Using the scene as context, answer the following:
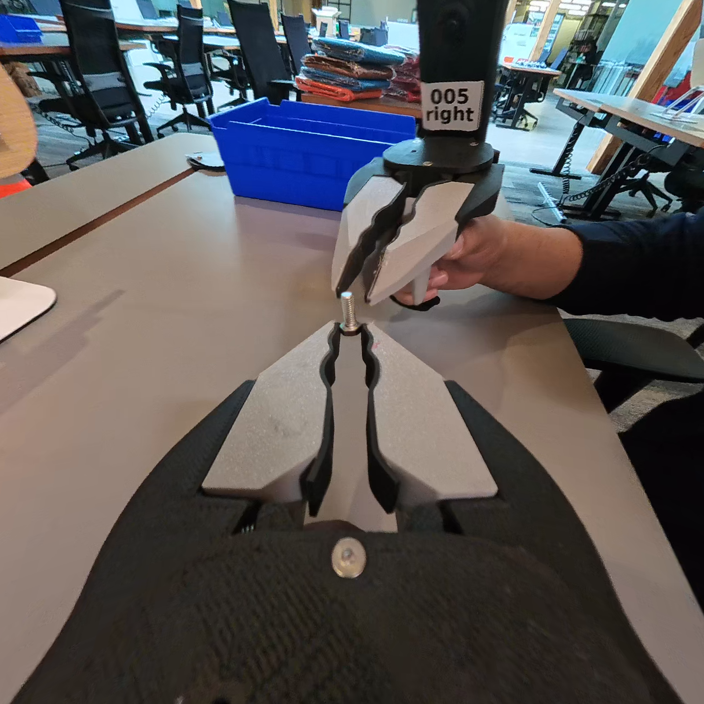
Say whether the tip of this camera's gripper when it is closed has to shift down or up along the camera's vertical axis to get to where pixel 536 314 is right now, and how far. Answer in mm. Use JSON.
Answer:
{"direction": "up", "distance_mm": 27}

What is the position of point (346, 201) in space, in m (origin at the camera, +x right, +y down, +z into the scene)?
(-0.003, -0.091, 0.179)

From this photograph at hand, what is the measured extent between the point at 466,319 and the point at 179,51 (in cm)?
389.2

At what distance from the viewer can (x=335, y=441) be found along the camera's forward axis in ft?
0.69

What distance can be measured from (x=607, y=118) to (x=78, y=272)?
3348mm

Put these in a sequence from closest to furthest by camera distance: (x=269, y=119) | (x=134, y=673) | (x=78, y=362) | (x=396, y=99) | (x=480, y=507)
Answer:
(x=134, y=673) < (x=480, y=507) < (x=78, y=362) < (x=269, y=119) < (x=396, y=99)

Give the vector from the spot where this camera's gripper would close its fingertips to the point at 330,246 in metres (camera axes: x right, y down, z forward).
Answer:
(-0.029, -0.126, 0.245)

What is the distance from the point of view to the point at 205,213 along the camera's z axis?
1.434 ft

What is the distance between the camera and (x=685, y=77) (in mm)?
2958

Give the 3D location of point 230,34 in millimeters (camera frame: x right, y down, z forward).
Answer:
(-1730, -4530, 4217)

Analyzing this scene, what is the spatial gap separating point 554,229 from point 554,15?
24.757 feet

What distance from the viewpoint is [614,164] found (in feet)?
7.58

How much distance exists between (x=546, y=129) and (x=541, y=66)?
81.8 cm

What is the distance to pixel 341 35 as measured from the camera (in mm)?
3532

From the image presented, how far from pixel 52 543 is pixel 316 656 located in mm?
206

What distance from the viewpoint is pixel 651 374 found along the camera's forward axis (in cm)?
37.6

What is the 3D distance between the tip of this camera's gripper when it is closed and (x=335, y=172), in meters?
0.36

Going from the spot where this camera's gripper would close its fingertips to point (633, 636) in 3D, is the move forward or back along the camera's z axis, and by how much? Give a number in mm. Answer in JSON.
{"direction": "back", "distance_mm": 108}

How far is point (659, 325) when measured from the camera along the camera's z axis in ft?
5.15

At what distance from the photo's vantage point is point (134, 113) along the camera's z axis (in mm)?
2460

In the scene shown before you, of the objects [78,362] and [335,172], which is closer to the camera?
[78,362]

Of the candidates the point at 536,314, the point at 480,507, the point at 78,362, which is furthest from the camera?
the point at 536,314

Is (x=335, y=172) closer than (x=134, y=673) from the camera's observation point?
No

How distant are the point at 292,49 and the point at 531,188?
247.0 centimetres

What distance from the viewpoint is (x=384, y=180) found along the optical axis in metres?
0.19

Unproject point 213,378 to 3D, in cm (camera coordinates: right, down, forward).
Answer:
(-11.2, 2.1, 23.9)

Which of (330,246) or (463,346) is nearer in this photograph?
(463,346)
